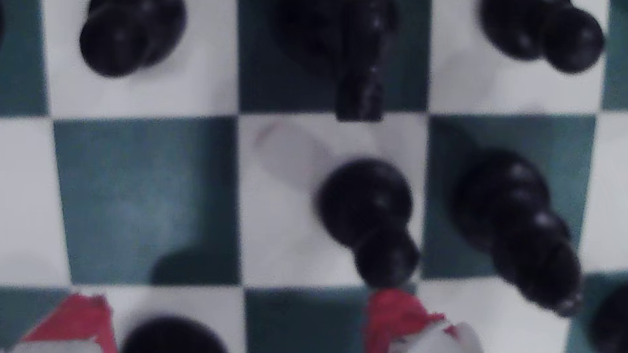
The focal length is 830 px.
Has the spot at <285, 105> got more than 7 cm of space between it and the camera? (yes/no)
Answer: yes
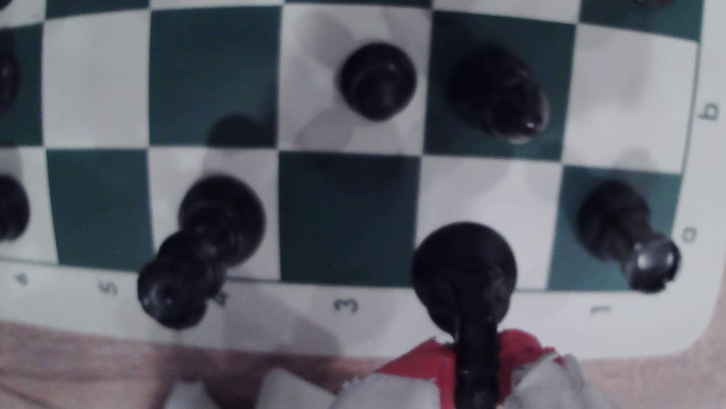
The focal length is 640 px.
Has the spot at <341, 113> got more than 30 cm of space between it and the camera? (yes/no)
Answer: no
